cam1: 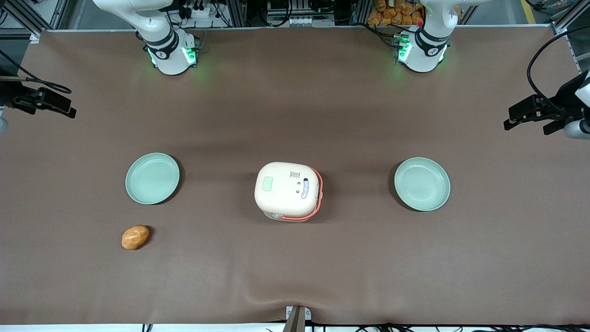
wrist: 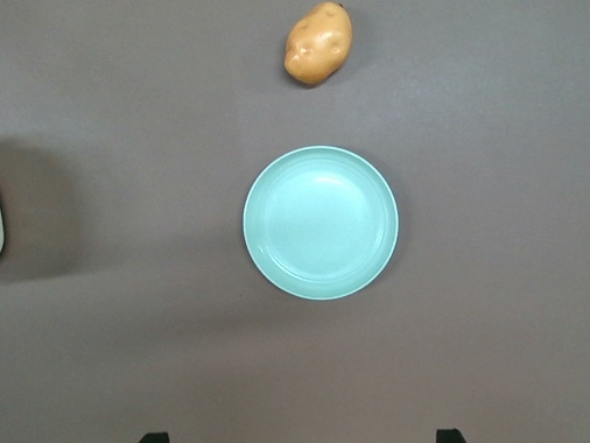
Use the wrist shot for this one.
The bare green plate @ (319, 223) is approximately 19.9 cm in width.
